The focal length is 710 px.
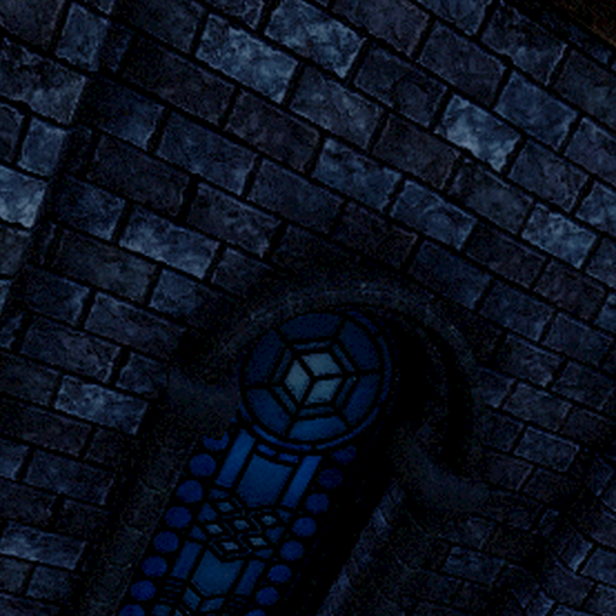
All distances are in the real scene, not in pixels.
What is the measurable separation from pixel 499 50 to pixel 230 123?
110 centimetres

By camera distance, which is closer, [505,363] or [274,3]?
[274,3]

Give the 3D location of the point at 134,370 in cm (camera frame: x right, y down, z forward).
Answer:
(-71, 28, 304)

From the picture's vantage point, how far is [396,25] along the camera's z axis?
2.82 metres

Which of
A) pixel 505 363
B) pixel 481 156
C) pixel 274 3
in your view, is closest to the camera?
pixel 274 3

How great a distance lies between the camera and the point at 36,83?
2437mm

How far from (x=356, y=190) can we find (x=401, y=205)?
0.66 feet

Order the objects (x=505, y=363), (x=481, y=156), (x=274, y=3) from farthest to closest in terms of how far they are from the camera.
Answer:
(x=505, y=363) → (x=481, y=156) → (x=274, y=3)

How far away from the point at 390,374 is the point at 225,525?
4.02 feet

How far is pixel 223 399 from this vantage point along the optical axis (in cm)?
282

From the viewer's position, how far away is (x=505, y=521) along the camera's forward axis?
3.57m

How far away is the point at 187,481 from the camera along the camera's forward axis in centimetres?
372

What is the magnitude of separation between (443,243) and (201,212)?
103 cm

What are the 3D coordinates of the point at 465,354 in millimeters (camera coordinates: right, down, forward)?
(674, 208, 2949)

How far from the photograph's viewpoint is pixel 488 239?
123 inches

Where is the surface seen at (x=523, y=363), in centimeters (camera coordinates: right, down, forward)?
(104, 28, 332)

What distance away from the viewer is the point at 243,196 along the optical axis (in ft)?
9.56

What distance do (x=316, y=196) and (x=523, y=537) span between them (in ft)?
6.92

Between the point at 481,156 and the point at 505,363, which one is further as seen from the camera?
the point at 505,363

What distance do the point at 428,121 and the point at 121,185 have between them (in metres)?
1.23

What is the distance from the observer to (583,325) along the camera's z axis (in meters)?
3.31

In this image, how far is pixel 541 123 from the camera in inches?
118
